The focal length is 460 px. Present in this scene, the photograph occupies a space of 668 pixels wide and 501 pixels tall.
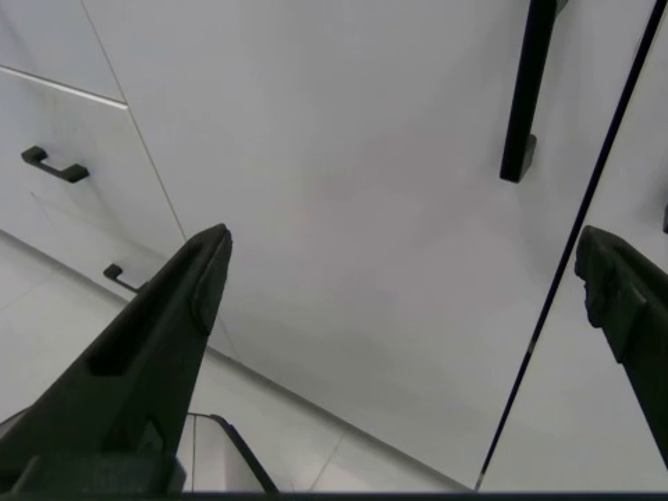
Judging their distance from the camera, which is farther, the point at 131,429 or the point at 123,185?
the point at 123,185

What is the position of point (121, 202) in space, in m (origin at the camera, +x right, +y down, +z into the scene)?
(-0.260, -0.059, 0.581)

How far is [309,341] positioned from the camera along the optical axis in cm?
52.3

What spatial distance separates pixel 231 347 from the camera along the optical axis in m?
0.69

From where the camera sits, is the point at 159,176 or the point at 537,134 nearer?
the point at 537,134

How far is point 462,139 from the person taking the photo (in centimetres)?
24.4

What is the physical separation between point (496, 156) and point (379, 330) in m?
0.23

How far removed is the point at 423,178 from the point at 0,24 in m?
0.46

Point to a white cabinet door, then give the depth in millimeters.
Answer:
(348, 209), 337 millimeters

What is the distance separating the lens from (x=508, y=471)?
0.45 metres

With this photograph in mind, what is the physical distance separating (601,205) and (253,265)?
345 mm

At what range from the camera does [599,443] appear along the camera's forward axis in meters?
0.34

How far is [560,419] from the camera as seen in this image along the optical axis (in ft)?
1.16

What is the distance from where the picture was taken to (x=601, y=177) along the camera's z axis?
21.4 cm

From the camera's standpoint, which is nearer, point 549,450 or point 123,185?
point 549,450

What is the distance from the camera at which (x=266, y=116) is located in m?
0.33

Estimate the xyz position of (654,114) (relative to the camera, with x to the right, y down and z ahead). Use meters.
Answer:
(0.140, -0.060, 0.185)

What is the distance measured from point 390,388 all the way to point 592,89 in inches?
14.49
